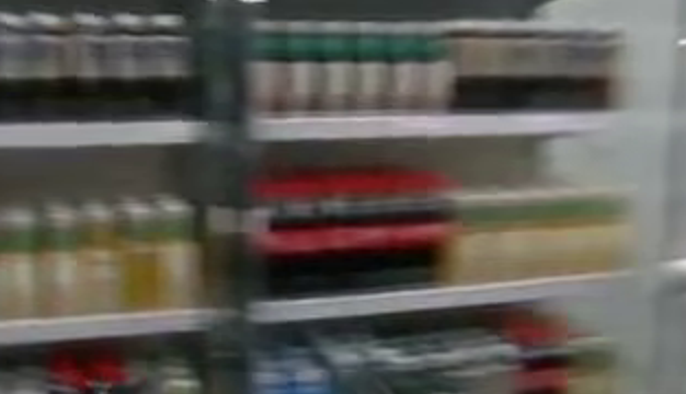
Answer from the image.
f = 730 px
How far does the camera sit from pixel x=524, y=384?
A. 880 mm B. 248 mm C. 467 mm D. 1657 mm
D. 1657 mm
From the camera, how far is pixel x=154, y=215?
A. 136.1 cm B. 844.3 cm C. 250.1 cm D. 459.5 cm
A. 136.1 cm
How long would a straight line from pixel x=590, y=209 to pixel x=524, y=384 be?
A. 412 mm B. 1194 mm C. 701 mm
A. 412 mm
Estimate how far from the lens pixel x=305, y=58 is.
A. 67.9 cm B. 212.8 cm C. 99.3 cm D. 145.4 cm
D. 145.4 cm
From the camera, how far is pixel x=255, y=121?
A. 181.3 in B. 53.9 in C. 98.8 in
B. 53.9 in
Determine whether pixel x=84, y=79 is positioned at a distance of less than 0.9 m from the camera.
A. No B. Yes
A. No
